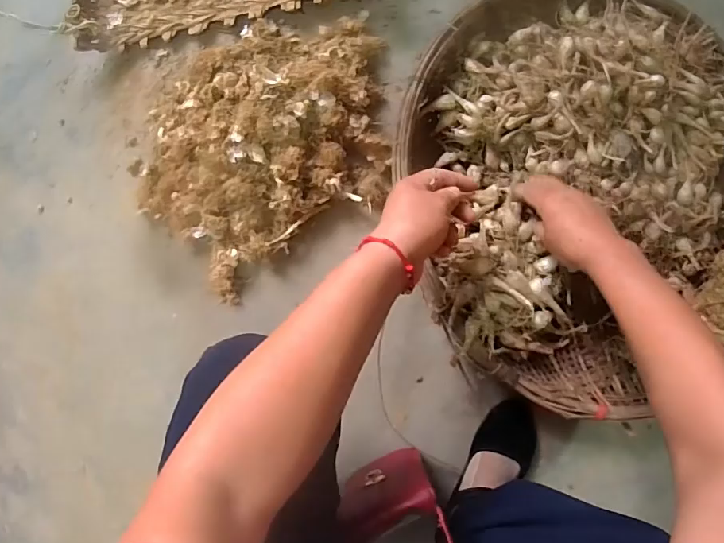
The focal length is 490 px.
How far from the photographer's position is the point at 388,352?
0.58 metres

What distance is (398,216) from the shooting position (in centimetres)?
38.9

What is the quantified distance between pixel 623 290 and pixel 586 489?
1.241 feet

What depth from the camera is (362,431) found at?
605 mm

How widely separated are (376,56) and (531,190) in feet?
0.85

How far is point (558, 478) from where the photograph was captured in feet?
1.96

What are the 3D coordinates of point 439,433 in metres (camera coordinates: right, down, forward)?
(0.101, 0.212, 0.614)

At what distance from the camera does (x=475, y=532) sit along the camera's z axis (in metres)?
0.46

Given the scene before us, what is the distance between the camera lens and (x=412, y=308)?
1.968ft

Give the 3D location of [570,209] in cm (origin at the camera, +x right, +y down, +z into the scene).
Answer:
(19.8, -6.4, 44.1)

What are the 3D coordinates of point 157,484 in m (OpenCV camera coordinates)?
(-0.124, 0.121, 0.252)

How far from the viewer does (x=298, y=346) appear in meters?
0.32

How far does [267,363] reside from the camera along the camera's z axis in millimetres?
313

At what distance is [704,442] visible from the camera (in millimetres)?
243

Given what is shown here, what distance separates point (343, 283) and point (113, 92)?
51.6 cm
